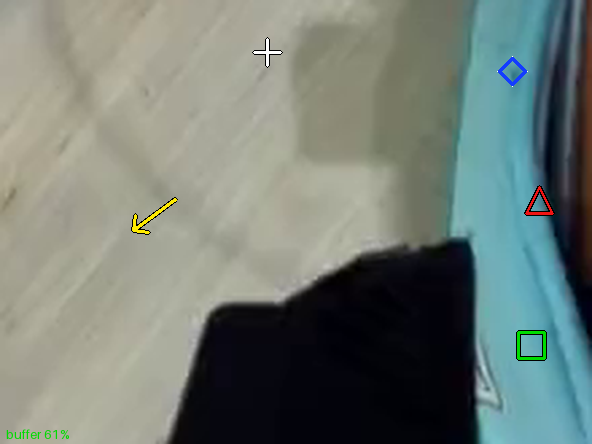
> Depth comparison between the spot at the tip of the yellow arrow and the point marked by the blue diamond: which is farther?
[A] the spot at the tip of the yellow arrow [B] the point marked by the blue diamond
[A] the spot at the tip of the yellow arrow
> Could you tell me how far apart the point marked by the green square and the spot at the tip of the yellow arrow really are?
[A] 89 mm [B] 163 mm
[B] 163 mm
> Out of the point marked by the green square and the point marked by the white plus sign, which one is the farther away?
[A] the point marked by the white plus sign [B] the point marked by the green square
[A] the point marked by the white plus sign
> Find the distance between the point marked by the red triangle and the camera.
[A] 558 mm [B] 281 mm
[B] 281 mm
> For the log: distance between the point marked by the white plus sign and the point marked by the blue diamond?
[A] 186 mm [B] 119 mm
[B] 119 mm
